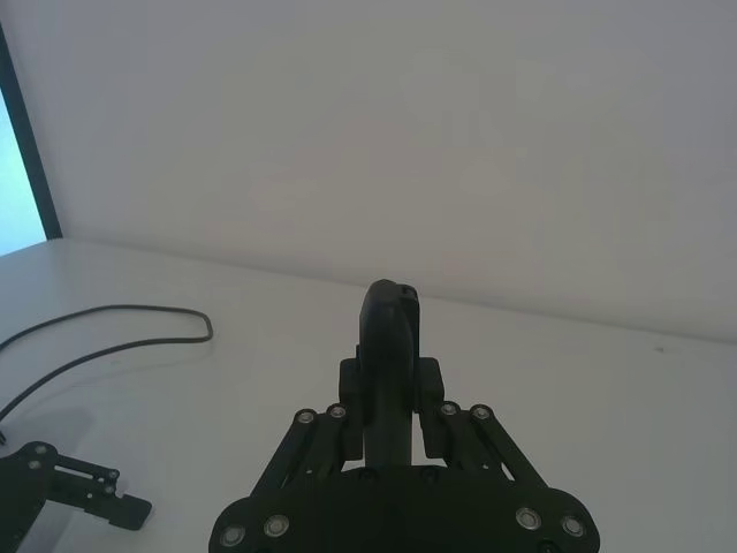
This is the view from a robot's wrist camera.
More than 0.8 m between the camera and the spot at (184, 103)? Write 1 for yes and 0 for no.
0
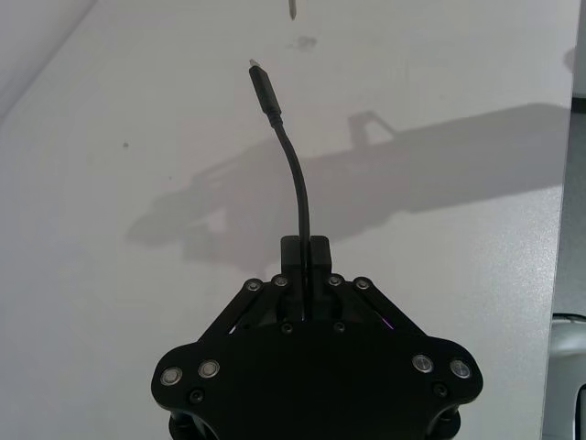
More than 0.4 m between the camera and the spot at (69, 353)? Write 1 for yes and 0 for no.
0
